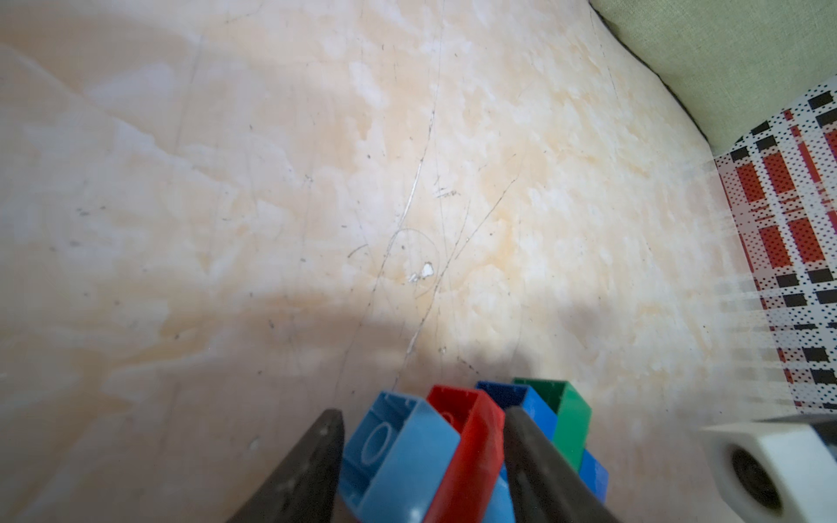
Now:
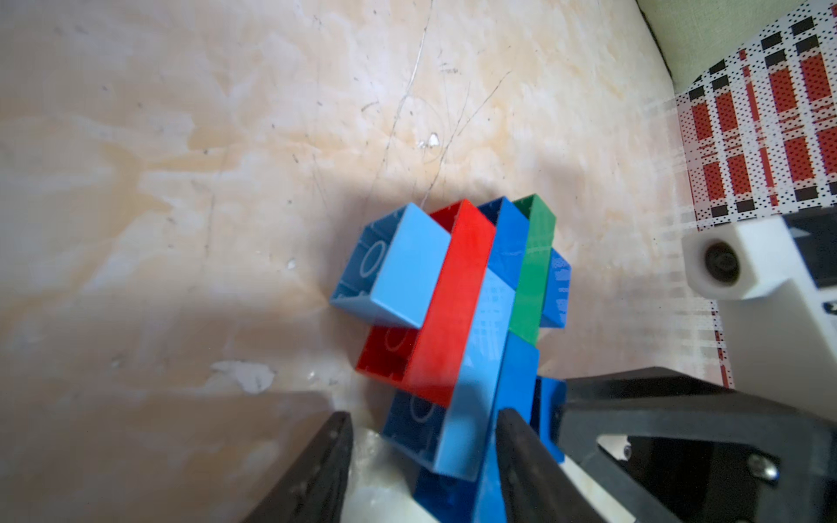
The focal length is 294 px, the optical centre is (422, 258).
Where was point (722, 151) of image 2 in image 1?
[780, 214]
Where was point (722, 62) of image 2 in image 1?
[765, 123]
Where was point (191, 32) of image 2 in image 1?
[180, 221]
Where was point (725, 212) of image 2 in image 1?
[794, 282]
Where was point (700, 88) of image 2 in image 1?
[743, 148]
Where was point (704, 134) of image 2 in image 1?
[755, 195]
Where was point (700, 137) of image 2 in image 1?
[750, 199]
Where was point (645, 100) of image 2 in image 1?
[678, 171]
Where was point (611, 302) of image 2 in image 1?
[653, 417]
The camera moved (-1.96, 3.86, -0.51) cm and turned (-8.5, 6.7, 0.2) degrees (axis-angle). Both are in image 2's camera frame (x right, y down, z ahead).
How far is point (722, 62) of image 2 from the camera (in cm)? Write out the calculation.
Same point in image 1: (765, 123)
Lens distortion: small, but non-square pixels can throw off triangulation
Depth ≈ 55.0 cm
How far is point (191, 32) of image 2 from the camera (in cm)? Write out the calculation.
Same point in image 1: (180, 221)
Lens distortion: small, but non-square pixels can throw off triangulation
Depth ≈ 8.7 cm
